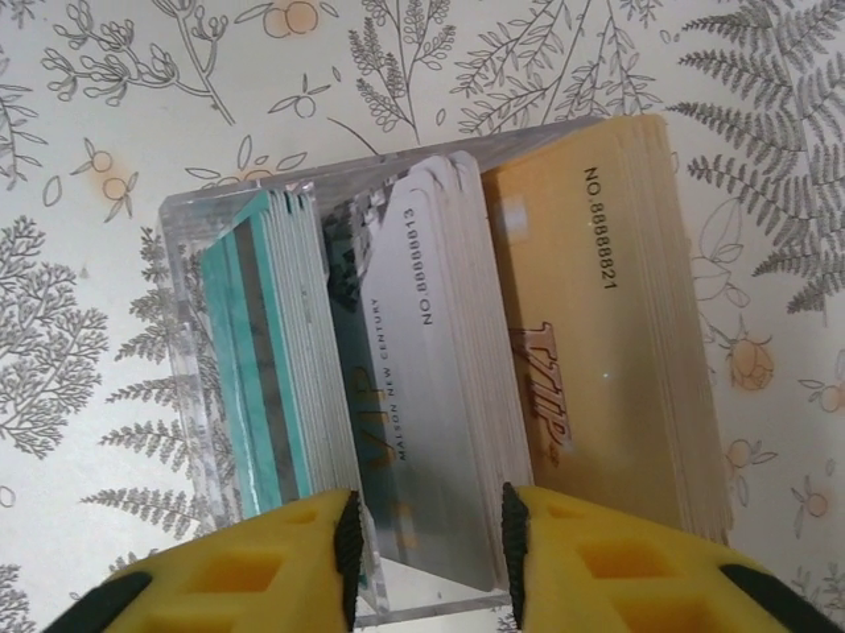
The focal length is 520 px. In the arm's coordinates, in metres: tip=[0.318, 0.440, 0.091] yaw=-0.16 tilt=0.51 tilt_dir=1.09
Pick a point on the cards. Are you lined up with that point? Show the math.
Cards: at (436, 356)
Spot straight below the gripper: (413, 476)
Error right in the image ≈ 0.004 m
Error up in the image ≈ 0.028 m
Image right, in the arm's axes = (cos(yaw), sin(yaw)) = (cos(-0.16), sin(-0.16)) = (0.987, -0.159)
Image up, in the arm's axes = (-sin(yaw), cos(yaw)) = (0.159, 0.987)
Move = error right · image right + error up · image up = 0.004 · (0.987, -0.159) + 0.028 · (0.159, 0.987) = (0.008, 0.027) m
New position = tip + move = (0.318, 0.440) + (0.008, 0.027) = (0.326, 0.467) m
Distance to move = √(0.008² + 0.027²) = 0.028 m
Lined up (within 0.02 m)? 0.028 ≥ 0.02, so no
